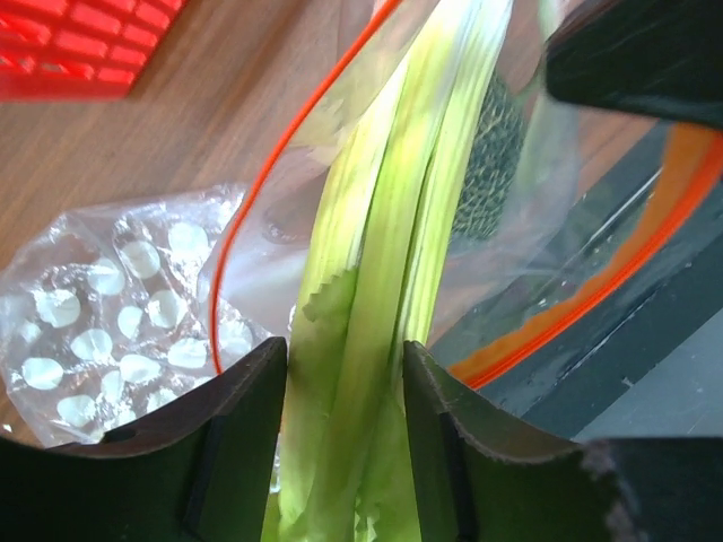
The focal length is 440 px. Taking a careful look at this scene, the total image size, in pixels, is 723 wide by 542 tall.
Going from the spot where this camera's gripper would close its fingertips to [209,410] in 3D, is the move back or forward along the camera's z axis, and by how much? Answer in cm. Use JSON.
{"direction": "back", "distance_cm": 6.3}

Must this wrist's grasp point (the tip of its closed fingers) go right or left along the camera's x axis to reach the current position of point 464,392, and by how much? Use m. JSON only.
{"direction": "right", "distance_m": 0.031}

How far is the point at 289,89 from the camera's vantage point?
311mm

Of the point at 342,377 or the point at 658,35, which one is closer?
the point at 658,35

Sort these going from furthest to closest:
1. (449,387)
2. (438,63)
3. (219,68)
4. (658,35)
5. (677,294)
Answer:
(677,294) > (219,68) > (438,63) > (449,387) > (658,35)

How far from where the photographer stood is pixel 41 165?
319mm

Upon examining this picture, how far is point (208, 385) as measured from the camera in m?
0.100

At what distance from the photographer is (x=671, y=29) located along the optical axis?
6.8 cm

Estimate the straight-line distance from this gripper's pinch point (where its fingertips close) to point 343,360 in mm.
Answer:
8

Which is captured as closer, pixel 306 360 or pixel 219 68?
pixel 306 360

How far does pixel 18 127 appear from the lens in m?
0.312

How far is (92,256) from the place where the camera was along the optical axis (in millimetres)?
324

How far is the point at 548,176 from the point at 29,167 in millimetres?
383

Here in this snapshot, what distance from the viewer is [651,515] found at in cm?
3.2

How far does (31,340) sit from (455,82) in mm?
359

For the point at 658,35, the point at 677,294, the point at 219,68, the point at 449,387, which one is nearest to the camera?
the point at 658,35

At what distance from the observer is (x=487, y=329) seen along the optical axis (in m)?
0.359

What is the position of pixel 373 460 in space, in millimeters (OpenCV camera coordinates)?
(1, 60, 141)

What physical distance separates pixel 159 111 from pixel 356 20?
0.501ft

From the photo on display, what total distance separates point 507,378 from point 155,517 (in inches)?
13.53

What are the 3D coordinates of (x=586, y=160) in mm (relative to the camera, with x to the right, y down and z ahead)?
(163, -85, 328)

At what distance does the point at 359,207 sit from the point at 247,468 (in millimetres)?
81

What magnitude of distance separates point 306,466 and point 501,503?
0.344 feet

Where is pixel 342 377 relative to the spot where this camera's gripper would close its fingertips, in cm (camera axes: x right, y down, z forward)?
(0.0, 0.8, -0.8)

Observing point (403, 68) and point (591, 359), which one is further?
point (591, 359)

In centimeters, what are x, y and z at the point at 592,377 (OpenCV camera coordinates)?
(18.6, 8.6, 36.4)

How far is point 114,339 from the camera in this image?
0.344 metres
